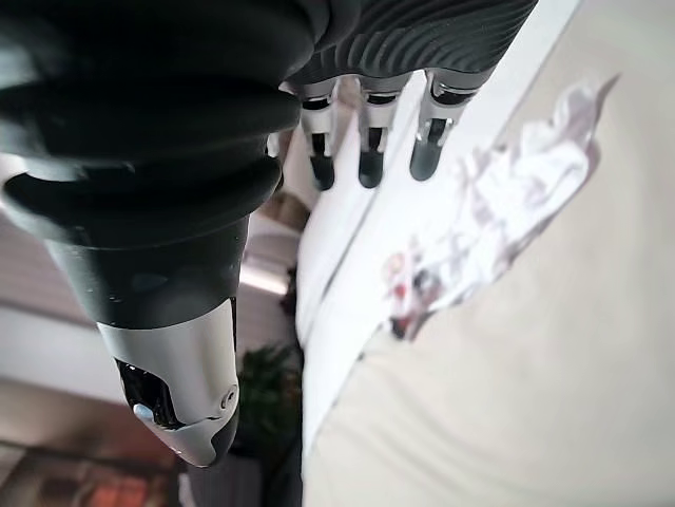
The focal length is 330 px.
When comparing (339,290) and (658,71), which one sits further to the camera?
(339,290)

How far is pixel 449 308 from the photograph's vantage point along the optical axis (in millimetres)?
522

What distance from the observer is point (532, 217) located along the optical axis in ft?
1.410

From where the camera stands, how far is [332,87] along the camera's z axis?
12.2 cm

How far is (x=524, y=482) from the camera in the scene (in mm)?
380

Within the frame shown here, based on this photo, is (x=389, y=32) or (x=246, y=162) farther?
(x=389, y=32)

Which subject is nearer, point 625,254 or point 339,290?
point 625,254

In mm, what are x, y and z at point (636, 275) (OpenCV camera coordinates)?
(297, 5, 320)

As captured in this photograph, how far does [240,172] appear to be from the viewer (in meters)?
0.062

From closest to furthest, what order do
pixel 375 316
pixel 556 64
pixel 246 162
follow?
1. pixel 246 162
2. pixel 556 64
3. pixel 375 316

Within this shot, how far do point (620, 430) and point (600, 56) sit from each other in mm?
440

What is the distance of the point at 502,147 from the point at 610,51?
0.160 m

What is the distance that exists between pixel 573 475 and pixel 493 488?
0.311ft

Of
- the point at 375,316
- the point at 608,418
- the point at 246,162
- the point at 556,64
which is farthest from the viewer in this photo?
the point at 375,316

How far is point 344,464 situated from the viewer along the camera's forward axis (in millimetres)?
689

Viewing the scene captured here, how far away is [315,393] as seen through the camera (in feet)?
3.160

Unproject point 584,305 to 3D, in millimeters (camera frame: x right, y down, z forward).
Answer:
(273, 38, 354)

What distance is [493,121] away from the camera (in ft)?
1.876

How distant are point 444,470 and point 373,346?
27.4cm

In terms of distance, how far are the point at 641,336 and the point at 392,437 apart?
1.252ft

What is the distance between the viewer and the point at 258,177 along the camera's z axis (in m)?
0.065

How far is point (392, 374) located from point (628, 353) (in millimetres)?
352

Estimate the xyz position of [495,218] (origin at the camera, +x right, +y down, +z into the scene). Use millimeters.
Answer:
(238, -73, 472)
